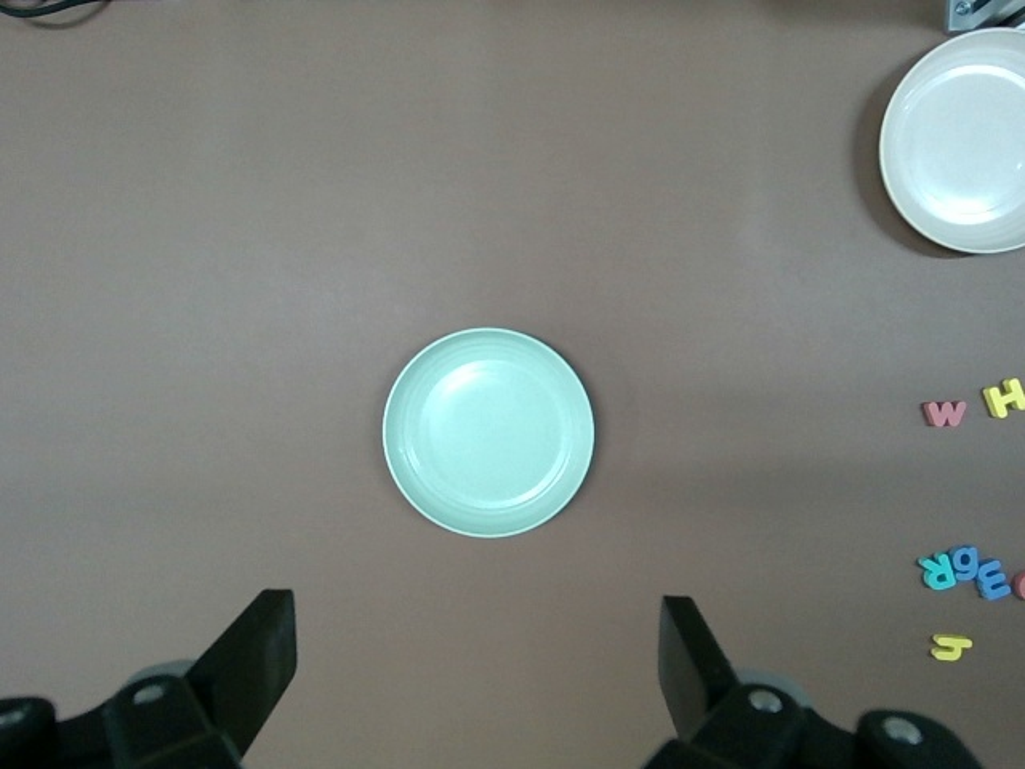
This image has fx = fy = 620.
[request] To pick up the round pale mint-green shallow plate seen at (489, 420), how wide is it across? Use metres.
[reply] 0.199
[request] Estimate the camera's range to the round pale mint-green shallow plate seen at (489, 420). Use metres.
[reply] 0.604
